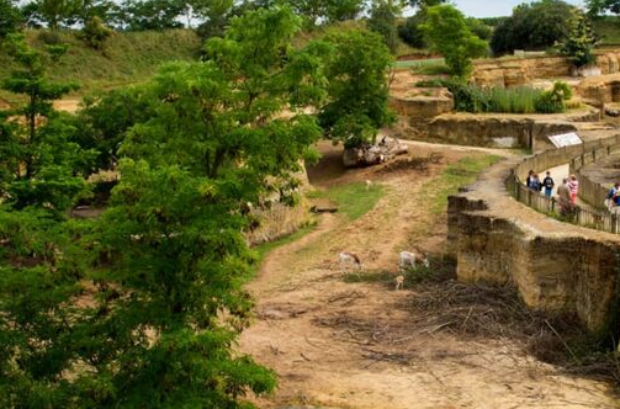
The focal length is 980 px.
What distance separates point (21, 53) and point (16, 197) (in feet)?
19.4

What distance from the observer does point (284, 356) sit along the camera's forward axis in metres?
25.1

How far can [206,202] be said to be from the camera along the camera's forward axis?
546 inches

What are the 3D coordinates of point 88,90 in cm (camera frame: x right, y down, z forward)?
(-1078, -557, 4945)

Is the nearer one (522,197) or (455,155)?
(522,197)

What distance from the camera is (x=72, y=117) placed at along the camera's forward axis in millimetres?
35092

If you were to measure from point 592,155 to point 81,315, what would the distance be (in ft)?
96.3

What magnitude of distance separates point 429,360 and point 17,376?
13.8m

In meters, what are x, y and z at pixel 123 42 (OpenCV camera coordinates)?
(-12.21, -10.71, 66.61)

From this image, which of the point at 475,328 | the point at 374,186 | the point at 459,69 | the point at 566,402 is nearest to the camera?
the point at 566,402

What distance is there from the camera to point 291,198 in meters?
19.1

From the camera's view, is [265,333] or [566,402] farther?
[265,333]

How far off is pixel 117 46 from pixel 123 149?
49.2 m

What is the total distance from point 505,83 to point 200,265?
5446 cm

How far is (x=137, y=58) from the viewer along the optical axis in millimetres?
65105

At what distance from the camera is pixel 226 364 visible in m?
13.4

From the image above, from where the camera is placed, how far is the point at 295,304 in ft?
95.2

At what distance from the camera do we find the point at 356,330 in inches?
1055

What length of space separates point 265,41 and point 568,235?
10737mm

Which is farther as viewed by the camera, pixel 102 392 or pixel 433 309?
pixel 433 309

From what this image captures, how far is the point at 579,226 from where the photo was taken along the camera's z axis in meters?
27.2

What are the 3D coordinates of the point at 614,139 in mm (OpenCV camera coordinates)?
(12840, -2743, 40485)

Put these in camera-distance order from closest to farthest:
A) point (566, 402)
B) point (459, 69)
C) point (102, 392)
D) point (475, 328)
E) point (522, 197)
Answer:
point (102, 392), point (566, 402), point (475, 328), point (522, 197), point (459, 69)
